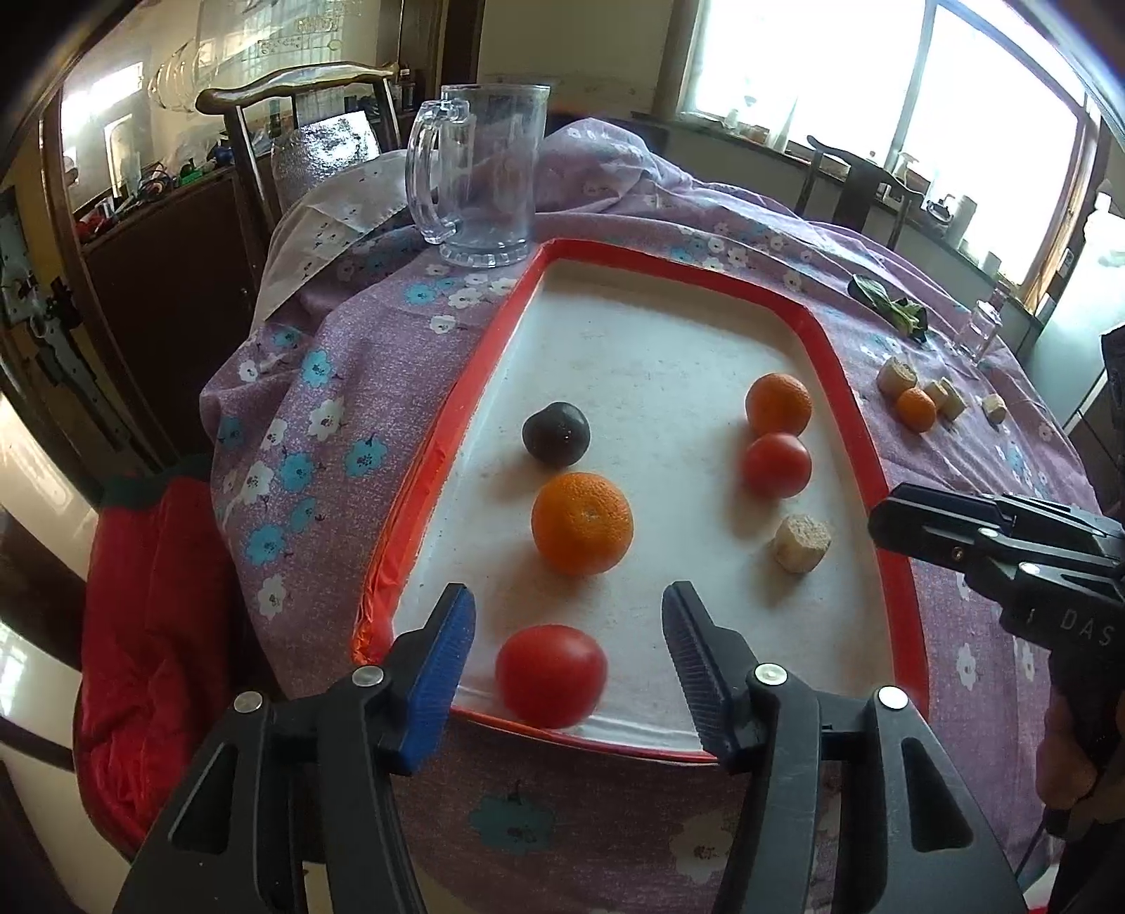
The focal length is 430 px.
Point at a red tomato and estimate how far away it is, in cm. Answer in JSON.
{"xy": [550, 676], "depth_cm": 10.9}
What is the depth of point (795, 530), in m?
0.16
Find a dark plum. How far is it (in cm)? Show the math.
Location: (556, 434)
Edge pixels: (529, 453), (586, 419)
Apparent size = sqrt((586 - 529)^2 + (453 - 419)^2) = 66 px
True size: about 2.8 cm
Distance from the camera = focal length * true size / apparent size = 430 * 2.8 / 66 = 18.2 cm
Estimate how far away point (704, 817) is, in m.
0.11
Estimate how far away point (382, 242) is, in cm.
30.1
